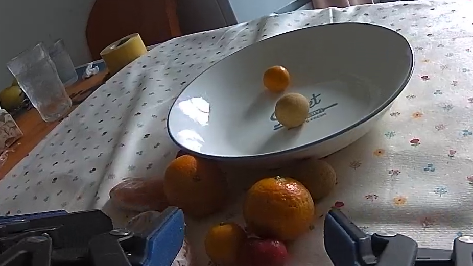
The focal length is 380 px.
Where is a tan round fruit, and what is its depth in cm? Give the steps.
Location: (293, 106)
Endpoints: (291, 93), (291, 127)
Size in pixels = 127 - 93 = 34 px
Actual size ≈ 2.7 cm
Distance = focal length × actual size / size in pixels = 380 × 2.7 / 34 = 30.2 cm
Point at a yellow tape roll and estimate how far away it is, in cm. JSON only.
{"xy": [129, 48], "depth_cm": 62.5}
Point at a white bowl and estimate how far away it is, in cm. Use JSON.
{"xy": [350, 69], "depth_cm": 33.1}
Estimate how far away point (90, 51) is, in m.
1.342
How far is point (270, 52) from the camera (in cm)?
38.3
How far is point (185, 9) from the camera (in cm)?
123.9
